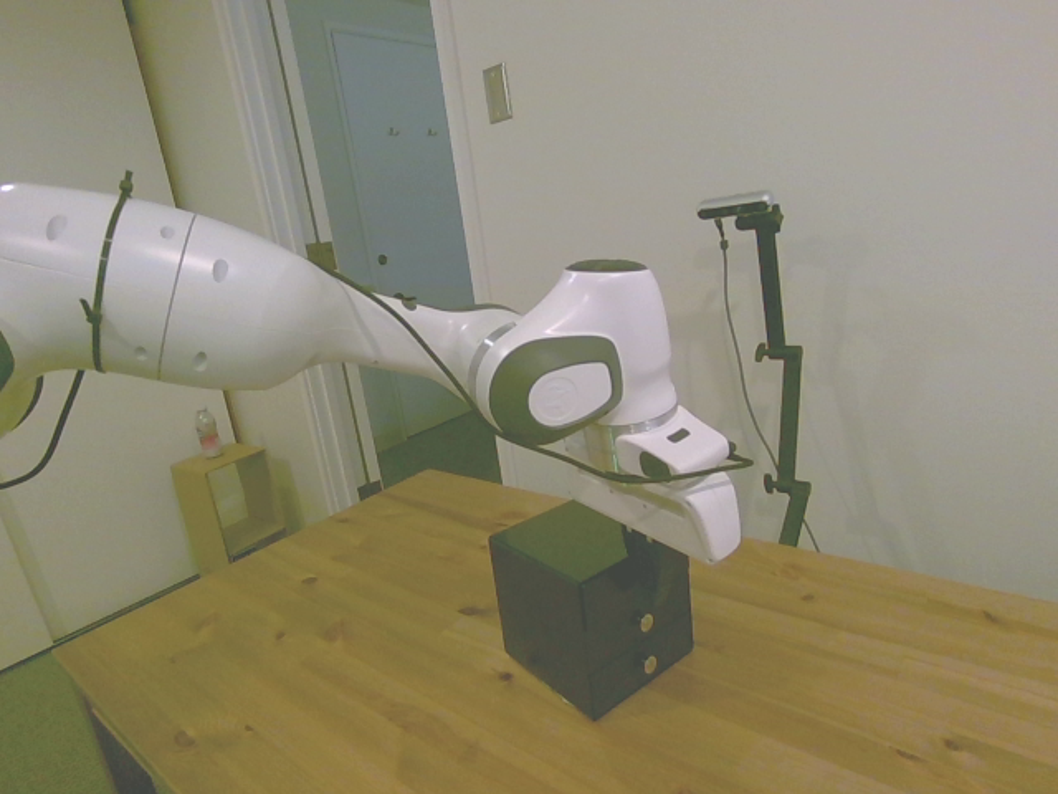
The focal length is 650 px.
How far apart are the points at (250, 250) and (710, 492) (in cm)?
37.9
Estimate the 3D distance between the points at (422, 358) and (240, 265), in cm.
20.4
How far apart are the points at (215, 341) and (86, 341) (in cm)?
6.6
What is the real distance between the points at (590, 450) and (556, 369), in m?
0.13
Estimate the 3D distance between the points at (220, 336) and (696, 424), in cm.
37.3
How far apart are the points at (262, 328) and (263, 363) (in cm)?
2.4
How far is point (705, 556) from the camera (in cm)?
54.5
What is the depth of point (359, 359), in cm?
54.1
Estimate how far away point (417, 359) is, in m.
0.57
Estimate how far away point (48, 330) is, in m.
0.35
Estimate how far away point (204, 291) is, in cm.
37.3
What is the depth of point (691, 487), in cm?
52.6
